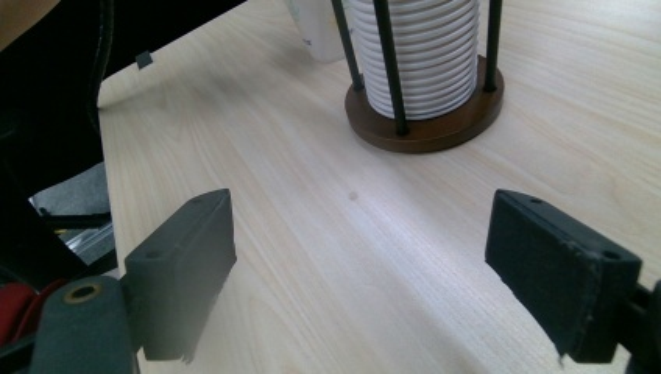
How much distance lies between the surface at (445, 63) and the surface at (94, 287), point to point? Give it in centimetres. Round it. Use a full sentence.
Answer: Taking depth into account, the surface at (445, 63) and the surface at (94, 287) are 19 centimetres apart.
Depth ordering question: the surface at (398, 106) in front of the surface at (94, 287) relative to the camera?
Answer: No
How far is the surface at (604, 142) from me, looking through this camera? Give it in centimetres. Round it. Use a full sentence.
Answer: Relative to the camera, the surface at (604, 142) sits at a depth of 18 centimetres.
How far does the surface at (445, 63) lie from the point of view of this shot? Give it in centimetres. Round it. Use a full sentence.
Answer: The depth of the surface at (445, 63) is 19 centimetres.
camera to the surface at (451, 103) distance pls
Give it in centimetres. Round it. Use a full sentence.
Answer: The surface at (451, 103) sits 21 centimetres from the camera.
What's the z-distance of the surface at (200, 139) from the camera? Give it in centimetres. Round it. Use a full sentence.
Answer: The surface at (200, 139) is at a depth of 29 centimetres.
